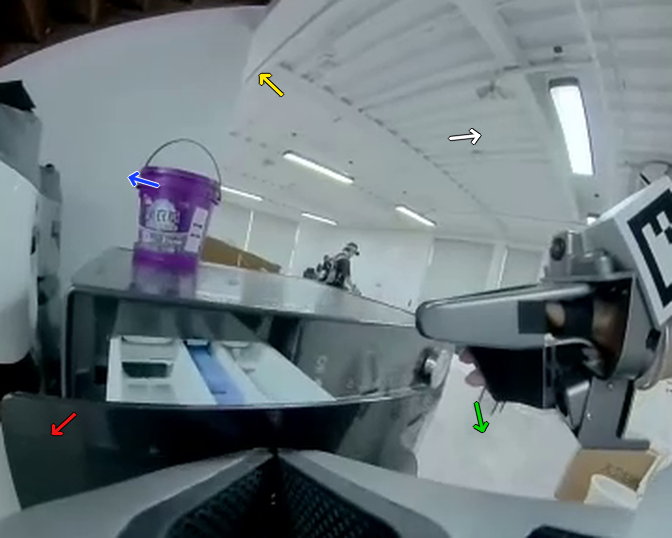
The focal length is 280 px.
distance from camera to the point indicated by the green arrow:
2.41 m
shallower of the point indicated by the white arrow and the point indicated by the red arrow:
the point indicated by the red arrow
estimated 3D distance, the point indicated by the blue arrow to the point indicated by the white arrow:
3.17 m
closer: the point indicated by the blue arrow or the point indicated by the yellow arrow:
the point indicated by the blue arrow
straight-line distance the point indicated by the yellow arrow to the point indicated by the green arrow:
3.80 m
